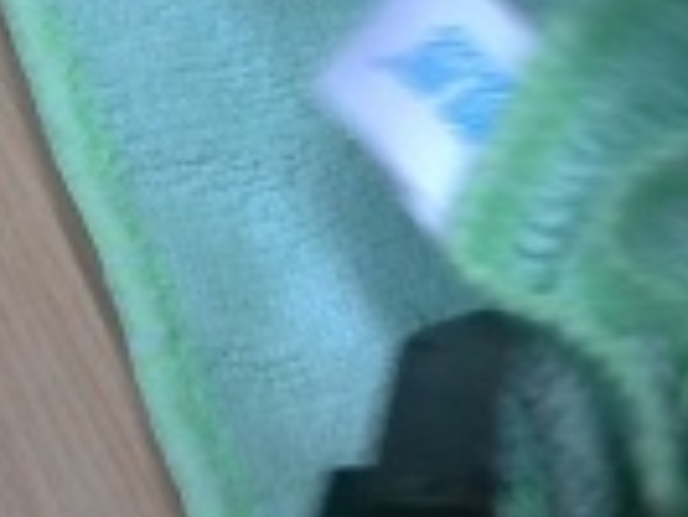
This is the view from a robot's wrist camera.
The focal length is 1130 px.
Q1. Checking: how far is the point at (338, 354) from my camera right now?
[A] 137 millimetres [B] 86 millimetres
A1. [A] 137 millimetres

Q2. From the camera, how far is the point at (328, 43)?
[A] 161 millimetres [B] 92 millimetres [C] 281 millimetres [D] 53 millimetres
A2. [A] 161 millimetres

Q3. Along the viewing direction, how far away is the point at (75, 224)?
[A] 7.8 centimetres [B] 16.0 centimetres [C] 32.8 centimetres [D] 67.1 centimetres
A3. [B] 16.0 centimetres

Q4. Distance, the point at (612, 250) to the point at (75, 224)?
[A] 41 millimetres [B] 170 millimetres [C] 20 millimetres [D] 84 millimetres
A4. [D] 84 millimetres

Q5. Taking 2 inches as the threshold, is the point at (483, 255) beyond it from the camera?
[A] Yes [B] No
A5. [A] Yes

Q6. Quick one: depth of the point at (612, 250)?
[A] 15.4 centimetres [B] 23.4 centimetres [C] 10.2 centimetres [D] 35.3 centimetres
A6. [C] 10.2 centimetres

